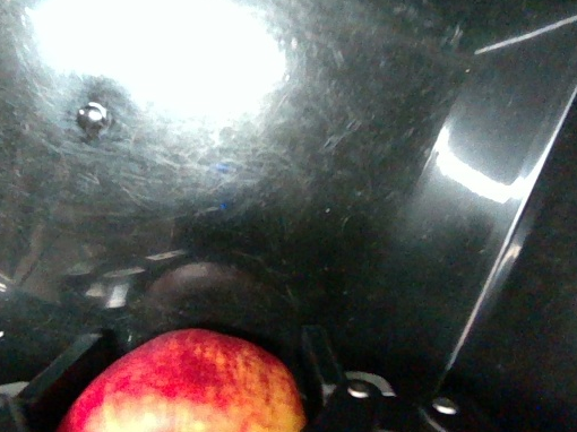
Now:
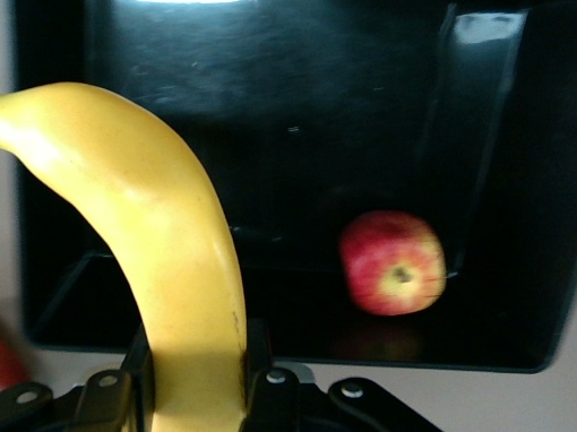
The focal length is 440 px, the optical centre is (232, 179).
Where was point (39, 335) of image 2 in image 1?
out of view
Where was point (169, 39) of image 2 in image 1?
out of view
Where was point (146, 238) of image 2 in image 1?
out of view
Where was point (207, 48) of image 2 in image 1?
out of view
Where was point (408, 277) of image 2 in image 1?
out of view
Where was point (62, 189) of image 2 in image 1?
out of view
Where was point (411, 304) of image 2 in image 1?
out of view
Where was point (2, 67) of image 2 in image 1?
out of view
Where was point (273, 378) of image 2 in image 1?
on the gripper
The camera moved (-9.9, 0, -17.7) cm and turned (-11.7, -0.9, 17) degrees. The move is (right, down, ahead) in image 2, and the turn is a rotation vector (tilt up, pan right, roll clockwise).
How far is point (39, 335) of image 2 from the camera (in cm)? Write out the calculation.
Match in image 1: out of view, so can't triangulate
Depth by eye ≈ 25.7 cm
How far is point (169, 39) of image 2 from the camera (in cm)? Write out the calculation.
Match in image 1: out of view, so can't triangulate
Depth by eye ≈ 29.8 cm
